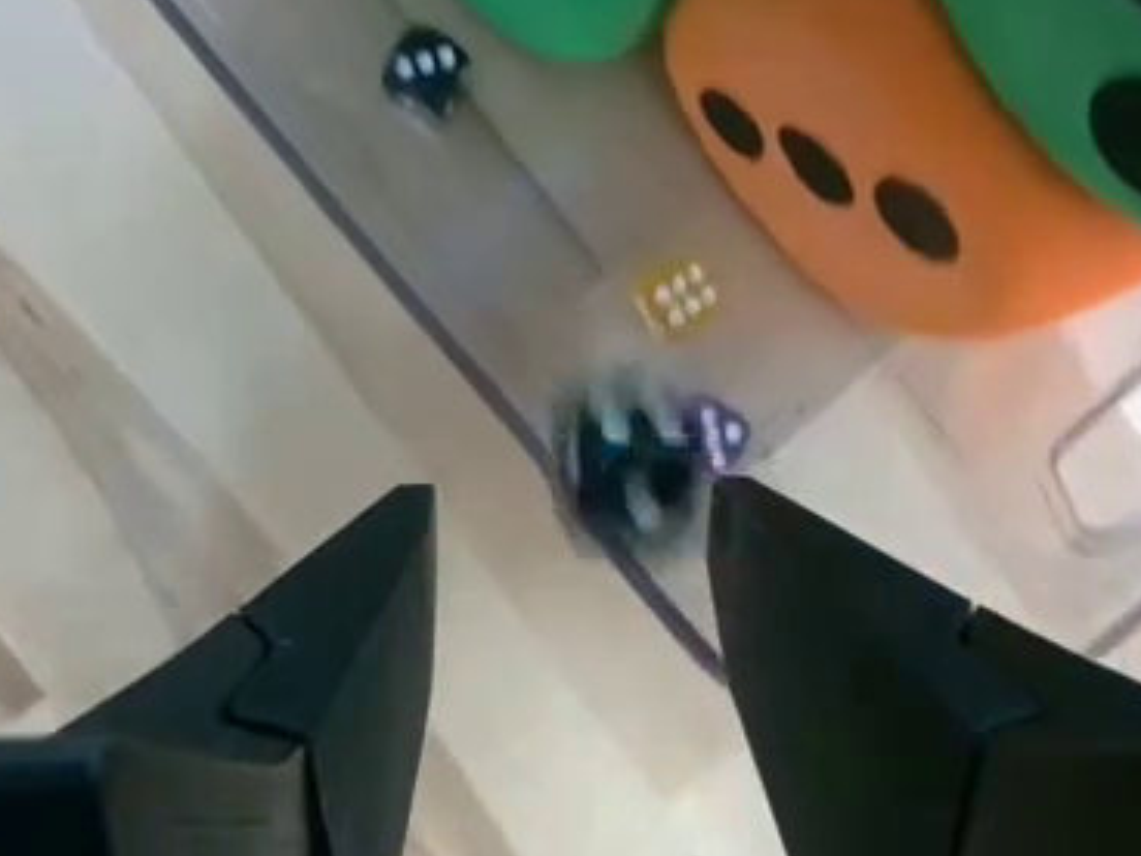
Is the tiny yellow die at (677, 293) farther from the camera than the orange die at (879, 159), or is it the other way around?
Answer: The tiny yellow die
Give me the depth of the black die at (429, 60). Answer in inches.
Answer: 8 in
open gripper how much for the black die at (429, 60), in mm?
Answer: 16 mm
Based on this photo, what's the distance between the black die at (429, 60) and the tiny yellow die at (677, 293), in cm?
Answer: 7 cm
